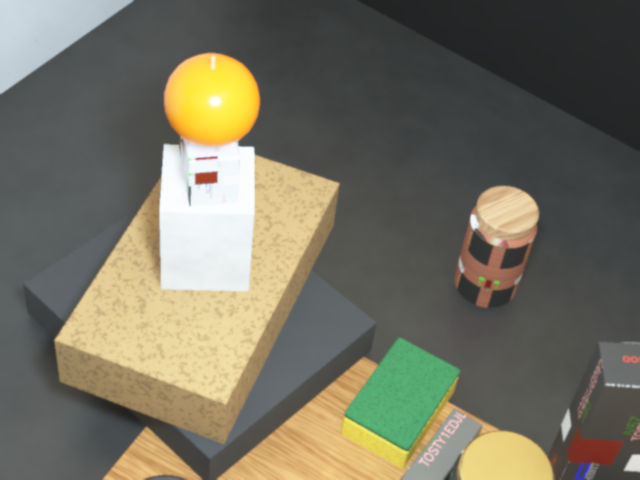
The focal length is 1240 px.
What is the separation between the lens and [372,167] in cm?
129.6

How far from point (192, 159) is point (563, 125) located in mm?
574

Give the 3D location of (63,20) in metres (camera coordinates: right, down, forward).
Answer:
(-0.279, -0.238, 1.344)

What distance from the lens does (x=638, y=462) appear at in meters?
1.010

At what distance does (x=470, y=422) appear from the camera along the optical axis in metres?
1.016

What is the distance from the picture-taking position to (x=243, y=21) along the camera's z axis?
1429 millimetres

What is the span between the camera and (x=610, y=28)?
127.2cm

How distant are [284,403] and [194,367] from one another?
0.346 ft

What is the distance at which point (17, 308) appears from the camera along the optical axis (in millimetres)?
1141

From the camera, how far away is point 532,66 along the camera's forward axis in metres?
1.366

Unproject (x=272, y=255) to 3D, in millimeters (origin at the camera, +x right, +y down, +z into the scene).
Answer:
(-41, 13, 1067)

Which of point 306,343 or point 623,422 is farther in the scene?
point 306,343

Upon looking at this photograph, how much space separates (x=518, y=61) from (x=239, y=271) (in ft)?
1.672

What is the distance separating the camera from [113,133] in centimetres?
129.6

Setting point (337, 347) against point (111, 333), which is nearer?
point (111, 333)

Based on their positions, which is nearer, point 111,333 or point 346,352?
point 111,333

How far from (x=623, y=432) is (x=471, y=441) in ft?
0.400
